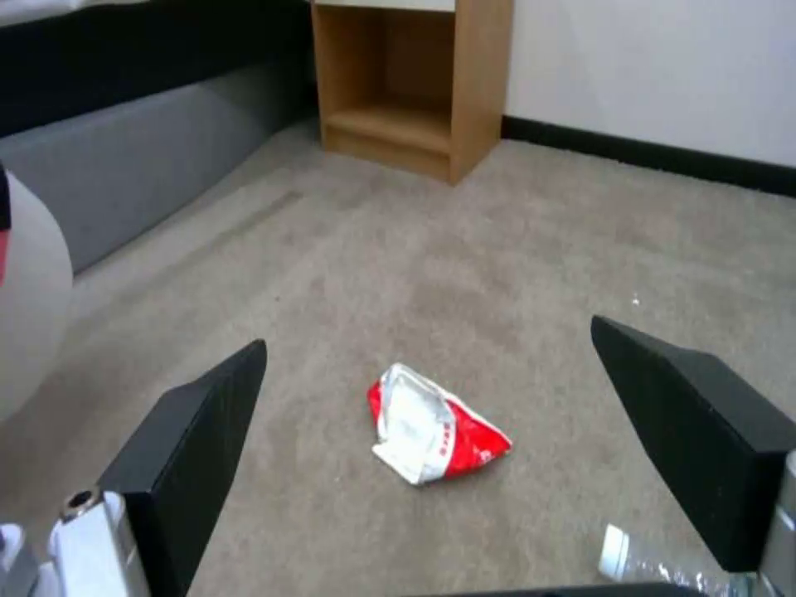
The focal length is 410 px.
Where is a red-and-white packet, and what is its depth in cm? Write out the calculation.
Pixel: (435, 435)
Edge pixels: (369, 391), (472, 470)
Size in the image = √((472 − 369)² + (470 − 391)²) = 130 px
True size ≈ 13.6 cm
Depth = focal length × true size ÷ size in the image = 410 × 13.6 ÷ 130 = 42.9 cm
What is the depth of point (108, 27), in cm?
68.7
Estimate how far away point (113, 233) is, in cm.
75.5
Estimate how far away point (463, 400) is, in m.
0.51
